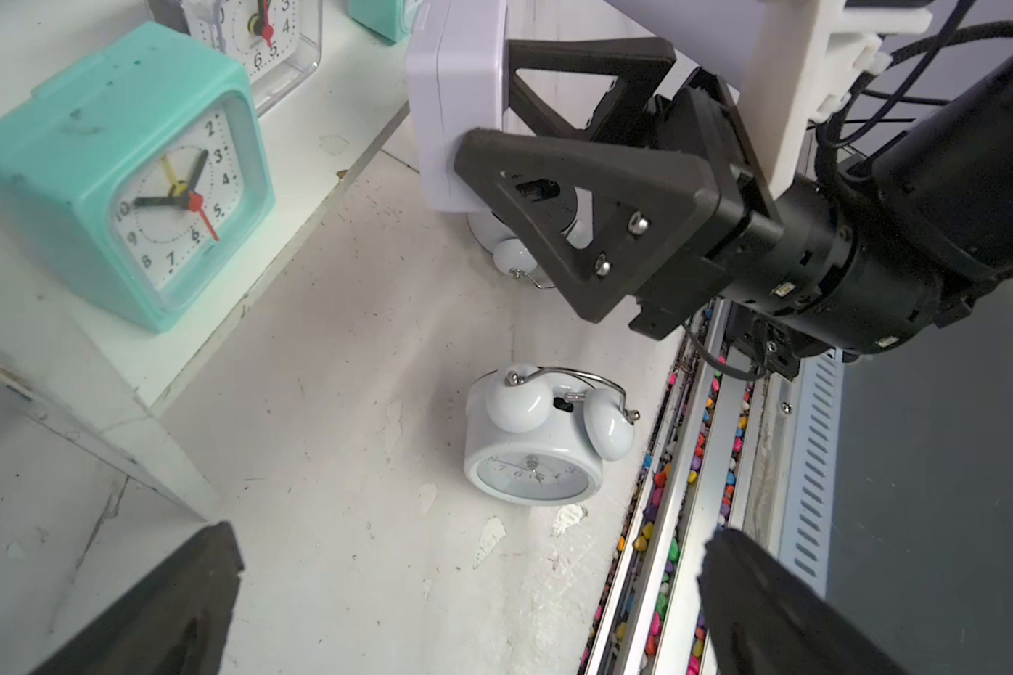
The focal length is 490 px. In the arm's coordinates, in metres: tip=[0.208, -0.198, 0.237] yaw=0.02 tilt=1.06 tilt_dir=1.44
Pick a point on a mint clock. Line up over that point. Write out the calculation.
Mint clock: pixel (123, 171)
Spot straight below the gripper: (376, 595)
Error right in the picture ≈ -0.086 m
Error up in the picture ≈ 0.072 m
Picture right, in the arm's axes = (cos(yaw), sin(yaw)) = (cos(0.02), sin(0.02)) = (1.000, 0.020)
Picture up, in the arm's axes = (-sin(yaw), cos(yaw)) = (-0.020, 1.000)
Move = error right * picture right + error up * picture up = -0.086 * (1.000, 0.020) + 0.072 * (-0.020, 1.000) = (-0.087, 0.070) m
New position = tip + move = (0.208, -0.198) + (-0.087, 0.070) = (0.121, -0.128) m
Length of the move = sqrt((-0.087)^2 + 0.070^2) = 0.112 m
Already lined up (within 0.02 m)? 0.112 >= 0.02, so no
